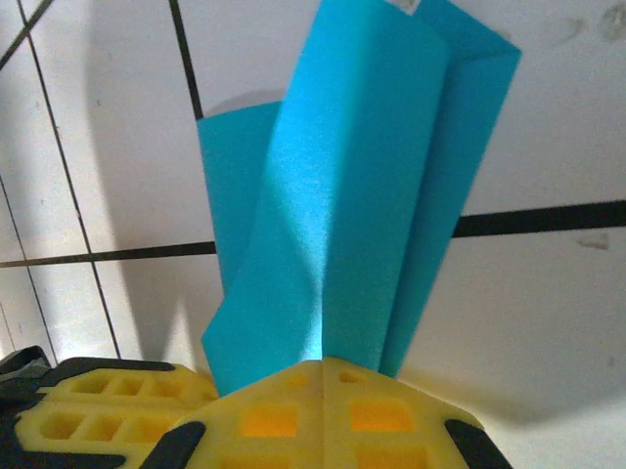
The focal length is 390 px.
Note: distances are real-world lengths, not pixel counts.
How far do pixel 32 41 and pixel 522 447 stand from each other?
21.9 cm

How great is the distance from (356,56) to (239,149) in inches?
1.59

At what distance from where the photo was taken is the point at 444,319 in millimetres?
76

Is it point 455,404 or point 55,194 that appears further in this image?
point 55,194

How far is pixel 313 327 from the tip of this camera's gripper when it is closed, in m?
0.013

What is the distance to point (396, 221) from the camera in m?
0.078

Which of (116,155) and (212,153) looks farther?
(116,155)

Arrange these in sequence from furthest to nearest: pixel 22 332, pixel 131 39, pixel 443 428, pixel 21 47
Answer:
pixel 22 332
pixel 21 47
pixel 131 39
pixel 443 428

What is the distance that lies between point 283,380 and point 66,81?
0.486 ft

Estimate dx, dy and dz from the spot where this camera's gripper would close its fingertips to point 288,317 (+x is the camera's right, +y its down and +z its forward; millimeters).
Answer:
(-8, -14, 6)

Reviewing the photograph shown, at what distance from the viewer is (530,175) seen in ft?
0.202

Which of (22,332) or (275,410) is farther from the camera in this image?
(22,332)

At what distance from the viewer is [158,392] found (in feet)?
0.416

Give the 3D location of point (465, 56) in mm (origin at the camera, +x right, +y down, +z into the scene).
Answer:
(25, -30, 63)

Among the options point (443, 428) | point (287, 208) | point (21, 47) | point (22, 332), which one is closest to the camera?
point (443, 428)

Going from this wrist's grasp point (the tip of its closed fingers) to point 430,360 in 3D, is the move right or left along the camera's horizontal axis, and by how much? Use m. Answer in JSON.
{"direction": "right", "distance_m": 0.023}

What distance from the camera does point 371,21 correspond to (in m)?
0.066

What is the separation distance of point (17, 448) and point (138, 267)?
0.068 meters

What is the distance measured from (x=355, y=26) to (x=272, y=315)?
0.070 m

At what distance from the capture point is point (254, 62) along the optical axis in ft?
0.298

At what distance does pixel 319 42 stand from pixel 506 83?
3.5 cm

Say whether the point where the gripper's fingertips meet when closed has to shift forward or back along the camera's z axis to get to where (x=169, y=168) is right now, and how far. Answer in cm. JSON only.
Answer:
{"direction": "forward", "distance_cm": 2.8}

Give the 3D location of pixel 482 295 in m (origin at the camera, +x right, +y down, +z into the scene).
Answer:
(0.031, 0.010, 0.071)

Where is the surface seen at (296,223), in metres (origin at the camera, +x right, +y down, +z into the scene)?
(-0.004, -0.004, 0.089)

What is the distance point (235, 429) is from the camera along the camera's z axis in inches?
2.54

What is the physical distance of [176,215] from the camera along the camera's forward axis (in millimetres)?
125

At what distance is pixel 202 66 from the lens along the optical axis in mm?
102
